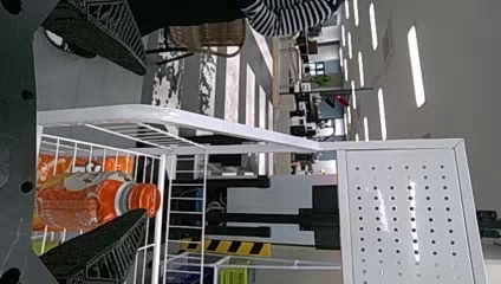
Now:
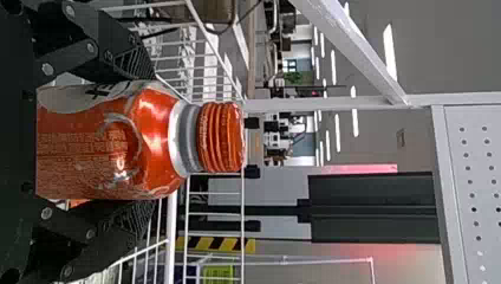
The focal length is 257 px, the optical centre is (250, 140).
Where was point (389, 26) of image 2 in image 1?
[413, 28]
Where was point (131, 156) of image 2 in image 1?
[98, 210]
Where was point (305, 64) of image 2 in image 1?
[333, 65]
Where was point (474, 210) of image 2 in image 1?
[361, 229]
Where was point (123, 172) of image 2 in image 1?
[94, 217]
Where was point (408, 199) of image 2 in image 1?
hidden
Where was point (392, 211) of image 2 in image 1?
hidden
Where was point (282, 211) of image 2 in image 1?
[287, 219]
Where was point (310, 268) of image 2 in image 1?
[322, 273]
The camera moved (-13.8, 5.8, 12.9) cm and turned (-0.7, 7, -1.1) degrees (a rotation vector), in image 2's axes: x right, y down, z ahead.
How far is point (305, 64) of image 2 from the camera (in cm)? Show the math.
Same point in image 1: (333, 65)
Lens distortion: small
Without the rotation = (333, 65) rotated by (0.7, -7, 1.1) degrees = (301, 65)
Shift in x = 301 - 305 = -4 px, too small to triangulate
Depth by eye ≈ 812.2 cm
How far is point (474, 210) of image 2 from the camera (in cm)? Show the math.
Same point in image 1: (361, 229)
Lens distortion: small
Without the rotation = (361, 229) rotated by (0.7, -7, 1.1) degrees = (323, 223)
Shift in x = 323 - 474 = -151 px
Pixels from centre = 323 - 250 = 73 px
Depth = (focal length × move right - pixels from centre × move ahead) / shift = (257 × (-13.8) - 73 × 12.9) / (-151) = (-3546.6 - 941.7) / (-151) = -4488.3 / (-151) = 29.7 cm
